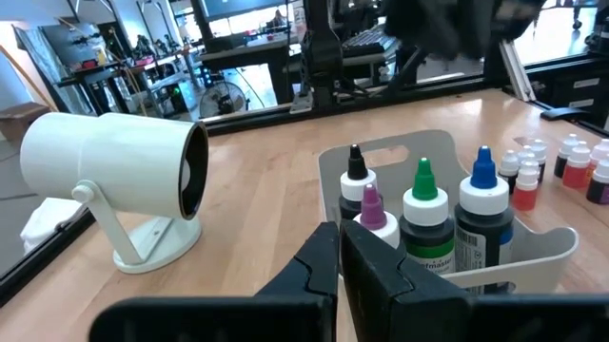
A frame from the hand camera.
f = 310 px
If y increases upward from the bottom of the image, is the y of the matte white cylinder at (124,151) minus the y of the blue-topped bottle at (482,212) negative or positive? -> Positive.
Would an on-camera flash light the blue-topped bottle at (482,212) less strongly than the matte white cylinder at (124,151)? -> No.
If I poke the left side of the blue-topped bottle at (482,212), as seen in the image, does it move closer to the matte white cylinder at (124,151)? -> No.
If every pixel's x is replaced by the image width minus x, which side of the matte white cylinder at (124,151) does the blue-topped bottle at (482,212) land on, right or left? -> Left.
In a camera coordinate system whose z axis points into the scene, would the blue-topped bottle at (482,212) sit at a lower z than the matte white cylinder at (124,151)? -> Yes.
Sweeping a ruler's edge top-to-bottom across the picture, which object does it meet first, the matte white cylinder at (124,151) or the blue-topped bottle at (482,212)? -> The matte white cylinder.
